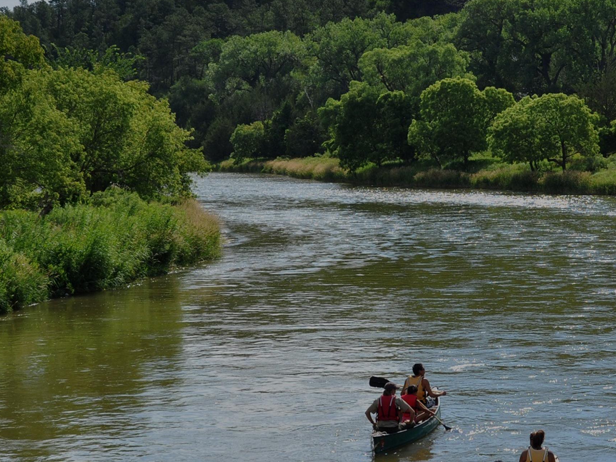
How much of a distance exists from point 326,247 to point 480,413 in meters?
35.9

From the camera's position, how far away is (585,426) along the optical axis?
22.7 metres

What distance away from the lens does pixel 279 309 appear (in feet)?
129

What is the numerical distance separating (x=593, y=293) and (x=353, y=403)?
18267 mm

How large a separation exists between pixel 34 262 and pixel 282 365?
14.7 meters

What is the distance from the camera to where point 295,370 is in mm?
29101

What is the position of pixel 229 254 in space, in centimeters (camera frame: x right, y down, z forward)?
(-393, 120, 5722)

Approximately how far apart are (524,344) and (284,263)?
22.6 m

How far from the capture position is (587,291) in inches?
1630

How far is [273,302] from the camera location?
4090 cm

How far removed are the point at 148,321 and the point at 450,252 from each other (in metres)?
22.5

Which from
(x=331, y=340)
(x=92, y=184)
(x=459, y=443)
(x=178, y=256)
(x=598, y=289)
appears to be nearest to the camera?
(x=459, y=443)

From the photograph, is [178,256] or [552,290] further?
[178,256]

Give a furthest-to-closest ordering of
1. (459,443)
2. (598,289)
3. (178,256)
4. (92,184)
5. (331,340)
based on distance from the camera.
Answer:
(92,184) > (178,256) > (598,289) > (331,340) > (459,443)

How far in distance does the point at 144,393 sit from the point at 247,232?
138 ft

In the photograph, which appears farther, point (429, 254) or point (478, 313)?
point (429, 254)

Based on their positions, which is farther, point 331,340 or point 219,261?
point 219,261

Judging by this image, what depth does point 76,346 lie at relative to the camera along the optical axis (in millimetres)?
33174

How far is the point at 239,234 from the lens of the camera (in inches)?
2679

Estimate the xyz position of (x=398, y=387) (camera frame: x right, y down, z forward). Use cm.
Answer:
(203, 350, 2452)

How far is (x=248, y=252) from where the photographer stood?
58.1 meters

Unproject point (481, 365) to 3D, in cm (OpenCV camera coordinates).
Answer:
(464, 361, 2923)

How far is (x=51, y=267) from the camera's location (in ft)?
137
